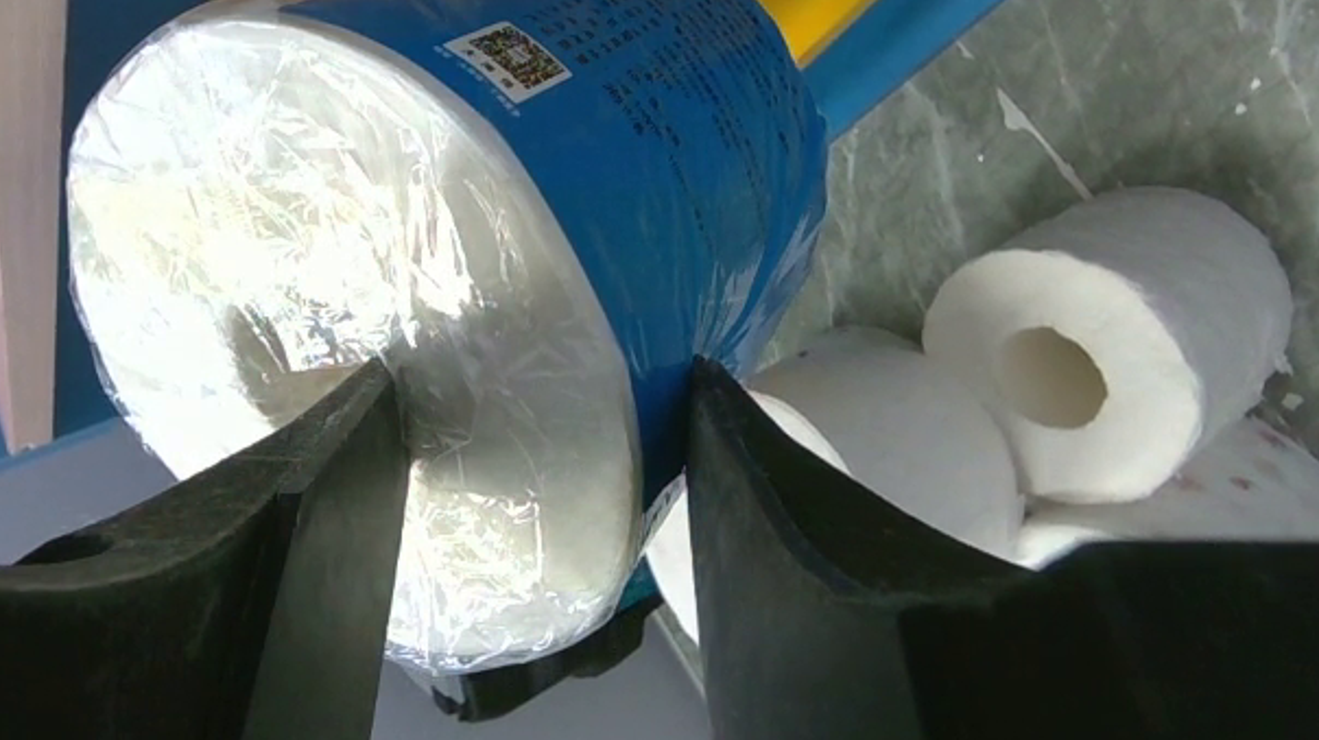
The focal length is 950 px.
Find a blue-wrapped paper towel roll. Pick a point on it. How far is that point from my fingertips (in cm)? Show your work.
Where the fingertips would meet: at (548, 374), depth: about 14.9 cm
Blue-wrapped paper towel roll: at (448, 160), depth: about 11.4 cm
Ahead = object depth - fingertip depth = 11.4 - 14.9 = -3.5 cm
Right of the fingertips: about -1.1 cm
Down from the fingertips: about -3.0 cm
Straight-line distance = sqrt(ahead^2 + right^2 + down^2) = sqrt((-3.5)^2 + (-1.1)^2 + (-3.0)^2) = 4.7 cm
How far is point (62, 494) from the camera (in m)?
0.71
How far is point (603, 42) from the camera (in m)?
0.14
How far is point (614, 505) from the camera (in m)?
0.13
